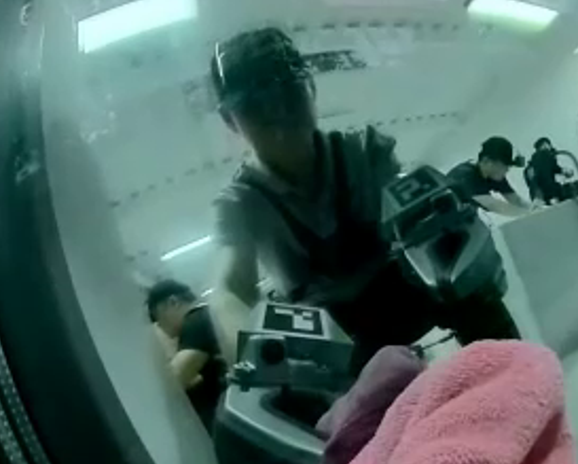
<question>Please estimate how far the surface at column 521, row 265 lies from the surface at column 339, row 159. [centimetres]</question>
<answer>roughly 72.0 cm</answer>
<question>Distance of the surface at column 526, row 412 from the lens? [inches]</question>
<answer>Somewhere near 2.6 in.</answer>
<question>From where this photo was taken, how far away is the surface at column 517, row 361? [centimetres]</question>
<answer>7.9 cm.</answer>
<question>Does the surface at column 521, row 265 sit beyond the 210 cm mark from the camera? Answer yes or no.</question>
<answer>No</answer>
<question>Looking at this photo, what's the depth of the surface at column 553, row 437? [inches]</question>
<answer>The camera is 2.6 in from the surface at column 553, row 437.</answer>
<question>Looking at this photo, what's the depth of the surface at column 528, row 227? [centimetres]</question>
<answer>Roughly 94.9 cm.</answer>
